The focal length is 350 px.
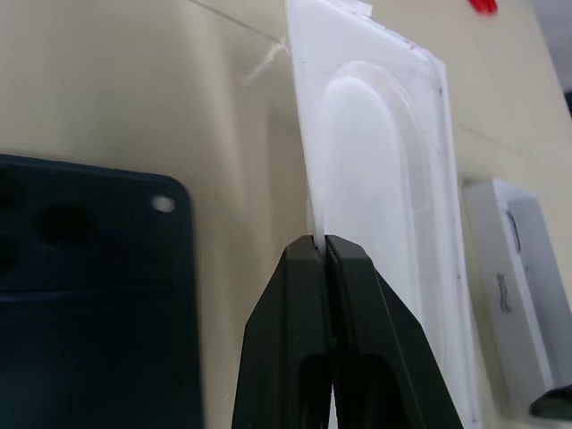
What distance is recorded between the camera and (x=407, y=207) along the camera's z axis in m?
0.15

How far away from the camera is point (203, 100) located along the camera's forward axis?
0.551ft

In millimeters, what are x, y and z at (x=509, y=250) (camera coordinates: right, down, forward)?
(180, 28, 280)

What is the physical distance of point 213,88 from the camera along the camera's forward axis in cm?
17.3

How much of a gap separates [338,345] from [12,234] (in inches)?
4.11

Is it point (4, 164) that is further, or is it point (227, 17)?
point (227, 17)

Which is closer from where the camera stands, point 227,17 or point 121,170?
point 121,170

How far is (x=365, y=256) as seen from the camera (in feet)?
0.26

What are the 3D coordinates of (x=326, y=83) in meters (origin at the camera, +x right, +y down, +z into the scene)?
(0.015, -0.050, 0.133)

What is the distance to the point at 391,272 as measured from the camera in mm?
144

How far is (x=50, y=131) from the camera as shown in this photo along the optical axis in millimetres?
126

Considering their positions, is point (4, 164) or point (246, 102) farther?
point (246, 102)

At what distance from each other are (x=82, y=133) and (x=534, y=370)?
32.6 centimetres

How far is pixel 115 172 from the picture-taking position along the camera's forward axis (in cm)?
12.7

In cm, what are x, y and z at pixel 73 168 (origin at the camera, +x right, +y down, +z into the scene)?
(-7.3, -1.6, 12.0)

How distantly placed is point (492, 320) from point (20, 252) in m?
0.32

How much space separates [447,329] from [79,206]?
0.496 feet

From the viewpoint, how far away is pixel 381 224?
0.14 m

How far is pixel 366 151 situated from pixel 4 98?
0.13 meters

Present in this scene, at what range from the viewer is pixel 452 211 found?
0.16m

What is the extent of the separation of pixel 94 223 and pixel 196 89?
82 mm
